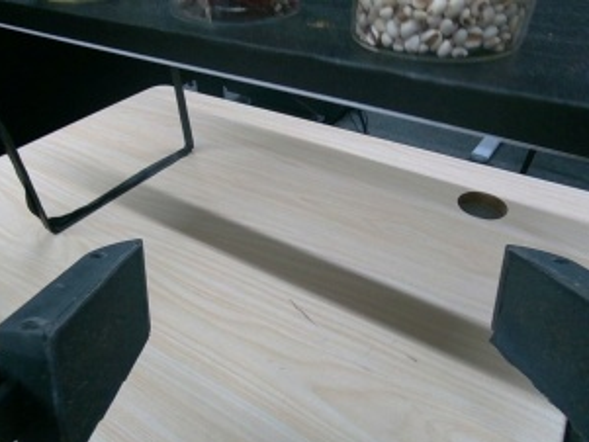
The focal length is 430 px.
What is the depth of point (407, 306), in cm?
34.2
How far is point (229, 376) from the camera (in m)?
0.297
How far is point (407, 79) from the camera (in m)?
0.139
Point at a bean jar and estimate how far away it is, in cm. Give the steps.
Location: (437, 30)
Edges: (353, 30), (525, 30)
Span in the image = 525 - 353 = 172 px
Physical span: about 6.0 cm
Depth = focal length * physical span / span in the image = 430 * 6.0 / 172 = 15.0 cm
